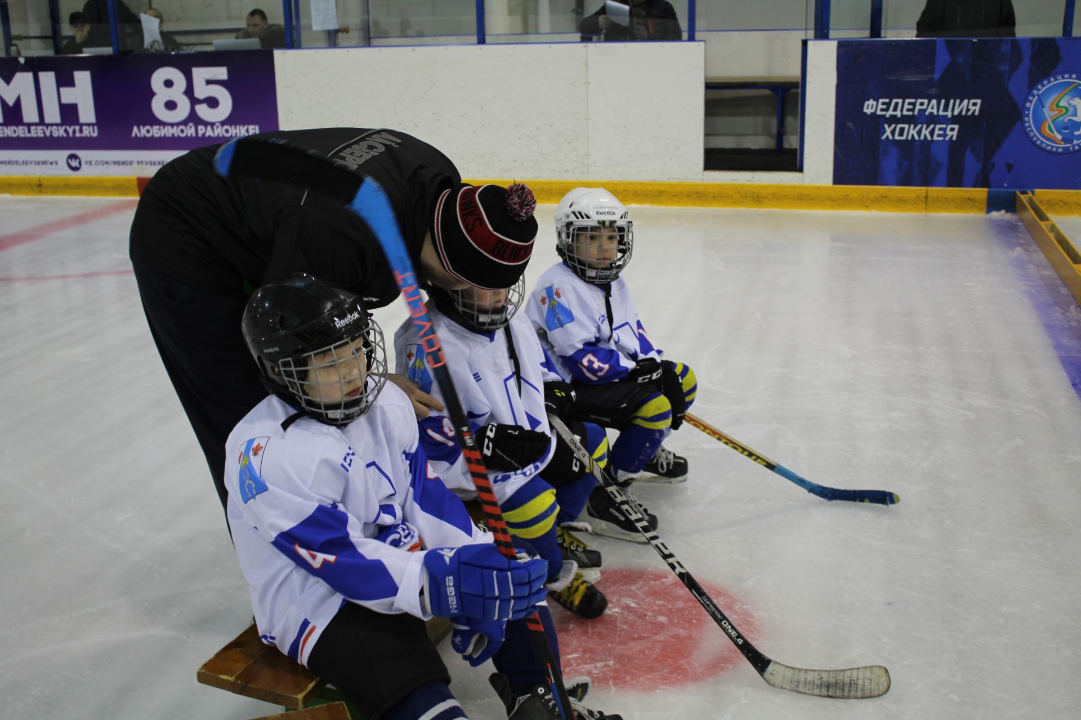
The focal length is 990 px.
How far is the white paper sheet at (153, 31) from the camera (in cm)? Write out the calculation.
Edges: (148, 14), (154, 50)
Real span ~ 28.5 cm
Apparent span = sqrt((154 - 148)**2 + (50 - 14)**2) = 36 px
Distance = focal length * real span / apparent span = 990 * 28.5 / 36 = 783.8 cm
